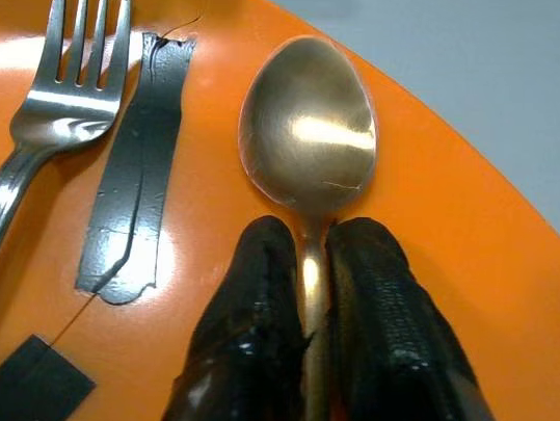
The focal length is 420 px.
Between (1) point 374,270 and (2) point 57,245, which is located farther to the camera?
(2) point 57,245

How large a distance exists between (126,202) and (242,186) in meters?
0.03

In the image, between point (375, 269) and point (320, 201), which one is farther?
point (320, 201)

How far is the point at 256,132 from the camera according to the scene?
111 mm

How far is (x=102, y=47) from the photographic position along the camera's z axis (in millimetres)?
121

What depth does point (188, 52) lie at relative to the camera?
128mm

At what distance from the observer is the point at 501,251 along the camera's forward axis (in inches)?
4.39

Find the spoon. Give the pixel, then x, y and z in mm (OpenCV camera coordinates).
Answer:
(308, 136), at (7, -19, 111)

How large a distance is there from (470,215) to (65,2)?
5.22 inches

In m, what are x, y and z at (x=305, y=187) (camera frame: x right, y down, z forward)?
(0.007, -0.006, 0.108)

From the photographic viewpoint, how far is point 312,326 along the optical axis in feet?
0.29

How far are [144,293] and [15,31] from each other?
0.09m

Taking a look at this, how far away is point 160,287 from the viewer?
100 mm

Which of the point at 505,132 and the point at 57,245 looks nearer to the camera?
the point at 57,245

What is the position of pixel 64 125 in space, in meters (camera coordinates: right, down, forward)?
(-0.056, -0.022, 0.109)

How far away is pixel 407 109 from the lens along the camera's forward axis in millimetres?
127

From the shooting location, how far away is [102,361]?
0.304ft

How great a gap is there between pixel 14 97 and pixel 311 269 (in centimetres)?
9.3
